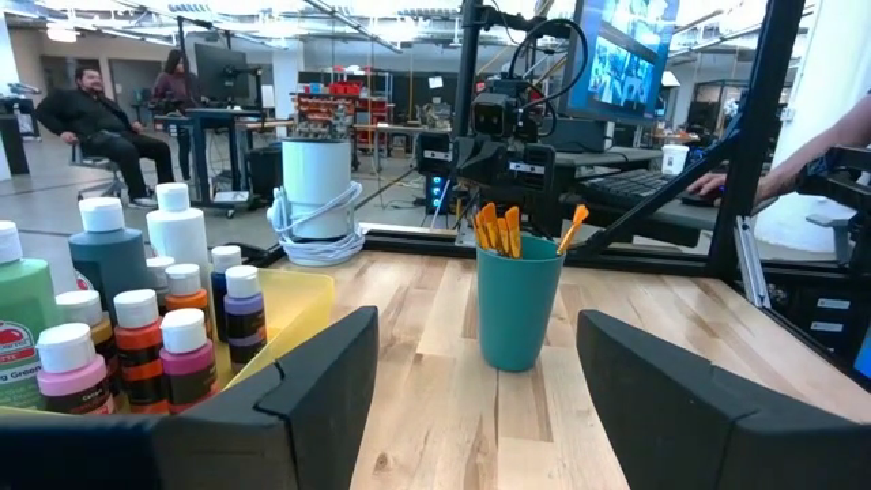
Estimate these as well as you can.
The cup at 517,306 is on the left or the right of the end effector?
right
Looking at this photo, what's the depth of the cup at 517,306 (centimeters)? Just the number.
41.5
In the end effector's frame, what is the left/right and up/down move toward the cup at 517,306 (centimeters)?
6.3 right and 13.7 down
